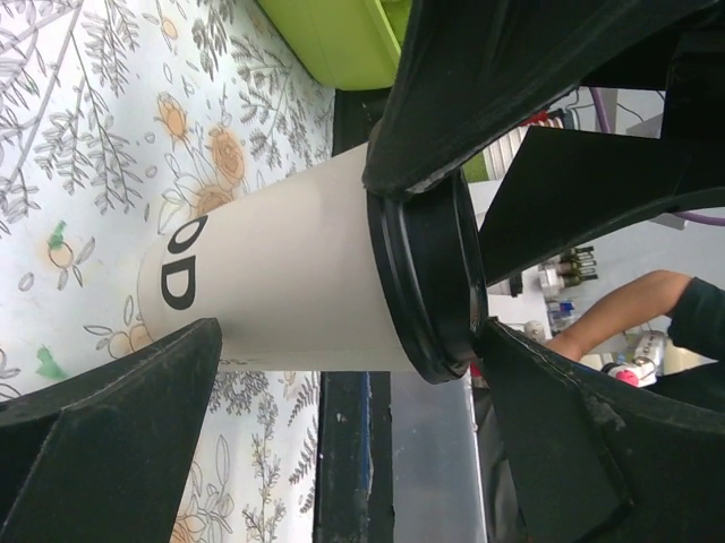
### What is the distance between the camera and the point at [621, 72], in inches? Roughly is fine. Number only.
6

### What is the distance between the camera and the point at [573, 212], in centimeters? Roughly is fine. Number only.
18

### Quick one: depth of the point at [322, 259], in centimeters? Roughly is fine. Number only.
13

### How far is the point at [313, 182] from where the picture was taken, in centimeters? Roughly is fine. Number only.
14

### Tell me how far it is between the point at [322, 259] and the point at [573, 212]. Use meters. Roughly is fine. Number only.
0.11

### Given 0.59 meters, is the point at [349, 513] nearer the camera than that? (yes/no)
yes

